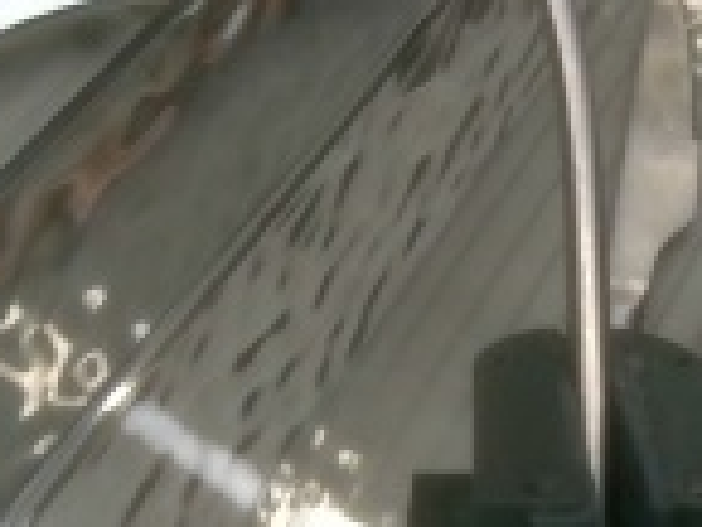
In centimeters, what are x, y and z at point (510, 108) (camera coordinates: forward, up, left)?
(27.6, 4.0, -4.3)

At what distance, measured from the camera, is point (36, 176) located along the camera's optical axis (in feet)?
0.648

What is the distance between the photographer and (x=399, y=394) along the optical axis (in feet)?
0.806

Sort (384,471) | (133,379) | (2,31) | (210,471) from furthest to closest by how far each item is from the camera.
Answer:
(2,31) → (384,471) → (210,471) → (133,379)

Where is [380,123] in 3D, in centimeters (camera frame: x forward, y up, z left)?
(20.7, 2.7, -0.6)

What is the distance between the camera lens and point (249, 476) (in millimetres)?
223

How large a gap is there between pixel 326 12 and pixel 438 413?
10.0 centimetres

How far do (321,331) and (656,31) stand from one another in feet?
0.461

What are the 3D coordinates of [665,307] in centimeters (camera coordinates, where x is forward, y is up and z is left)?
(25.1, -1.1, -7.8)

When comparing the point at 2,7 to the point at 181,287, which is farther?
the point at 2,7

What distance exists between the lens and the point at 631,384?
9.0 centimetres

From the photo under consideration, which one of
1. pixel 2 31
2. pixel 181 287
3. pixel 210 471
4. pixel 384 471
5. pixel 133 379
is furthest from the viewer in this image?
pixel 2 31

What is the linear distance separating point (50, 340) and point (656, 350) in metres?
0.156

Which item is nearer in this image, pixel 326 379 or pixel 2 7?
pixel 326 379

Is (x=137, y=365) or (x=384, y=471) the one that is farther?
(x=384, y=471)

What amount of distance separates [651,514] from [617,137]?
0.216 meters

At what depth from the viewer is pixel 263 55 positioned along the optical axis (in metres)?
0.245

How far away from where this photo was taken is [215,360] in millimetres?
190

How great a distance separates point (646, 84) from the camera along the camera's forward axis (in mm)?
287

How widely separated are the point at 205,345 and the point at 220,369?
0.010 meters

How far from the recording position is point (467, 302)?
10.13 inches

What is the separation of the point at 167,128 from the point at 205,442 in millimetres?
67

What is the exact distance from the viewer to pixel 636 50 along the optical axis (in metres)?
0.293
